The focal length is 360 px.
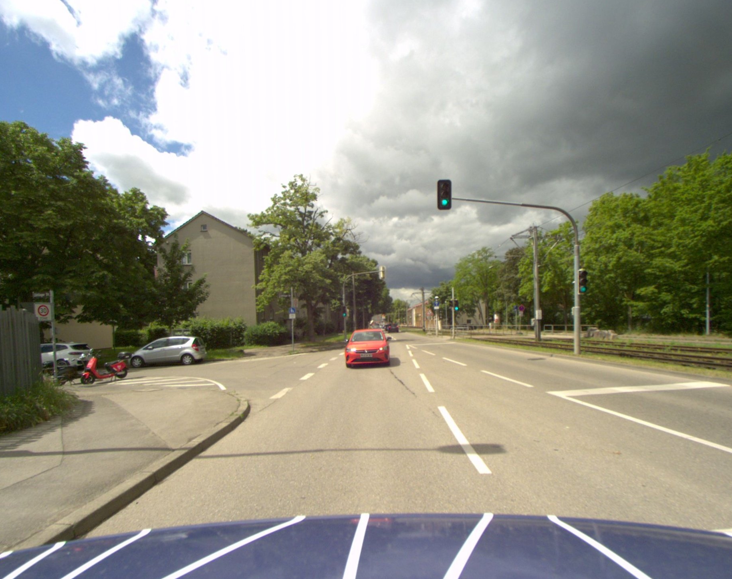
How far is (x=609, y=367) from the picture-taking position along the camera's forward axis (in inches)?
423

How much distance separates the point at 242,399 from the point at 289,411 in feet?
7.68

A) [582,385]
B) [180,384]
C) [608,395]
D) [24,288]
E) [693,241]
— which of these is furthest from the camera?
[693,241]

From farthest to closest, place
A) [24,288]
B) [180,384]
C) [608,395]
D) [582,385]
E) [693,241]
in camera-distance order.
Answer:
[693,241]
[24,288]
[180,384]
[582,385]
[608,395]

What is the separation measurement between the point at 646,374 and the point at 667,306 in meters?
24.6

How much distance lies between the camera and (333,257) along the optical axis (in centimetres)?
3150

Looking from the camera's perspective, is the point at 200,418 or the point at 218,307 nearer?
the point at 200,418

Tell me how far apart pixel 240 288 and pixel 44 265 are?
554 inches

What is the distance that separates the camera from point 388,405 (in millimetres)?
7711

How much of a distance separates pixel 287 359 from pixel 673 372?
16.5m

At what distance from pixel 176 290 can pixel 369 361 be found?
16.6m

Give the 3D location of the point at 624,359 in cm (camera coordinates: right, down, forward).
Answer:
(959, 262, 1331)

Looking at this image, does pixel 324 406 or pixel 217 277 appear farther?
pixel 217 277

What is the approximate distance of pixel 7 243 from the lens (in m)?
21.7

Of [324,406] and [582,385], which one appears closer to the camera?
[324,406]

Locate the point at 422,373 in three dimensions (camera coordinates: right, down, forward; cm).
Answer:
(194, 293, 1239)

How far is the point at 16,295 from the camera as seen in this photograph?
20.2 m

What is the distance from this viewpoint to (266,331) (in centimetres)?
3004

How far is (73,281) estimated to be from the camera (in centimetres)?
1978

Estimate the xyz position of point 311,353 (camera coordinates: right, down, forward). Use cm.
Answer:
(-360, 426, 2363)

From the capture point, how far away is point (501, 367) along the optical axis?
12.7m

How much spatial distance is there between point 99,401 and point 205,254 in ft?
85.8

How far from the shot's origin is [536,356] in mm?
14600
